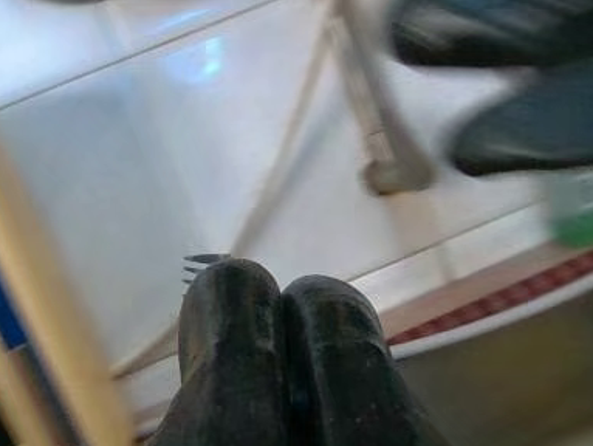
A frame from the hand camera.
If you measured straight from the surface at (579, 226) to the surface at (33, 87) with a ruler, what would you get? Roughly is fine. 457 mm
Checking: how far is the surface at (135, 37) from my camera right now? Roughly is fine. 512 mm
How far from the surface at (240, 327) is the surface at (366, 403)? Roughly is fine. 19 mm
